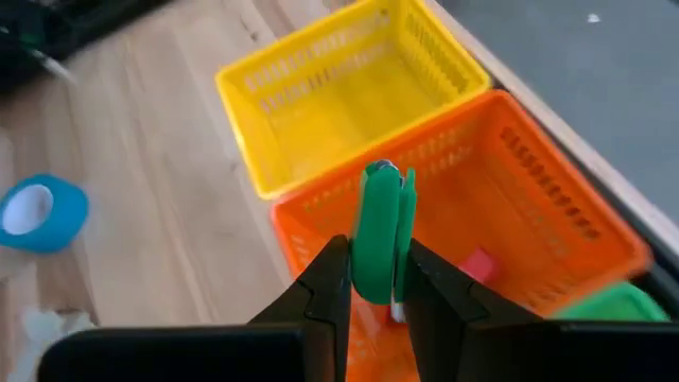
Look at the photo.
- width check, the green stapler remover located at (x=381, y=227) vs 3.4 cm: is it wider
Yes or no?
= No.
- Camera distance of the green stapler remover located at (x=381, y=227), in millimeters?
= 89
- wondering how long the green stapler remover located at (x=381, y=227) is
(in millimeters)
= 37
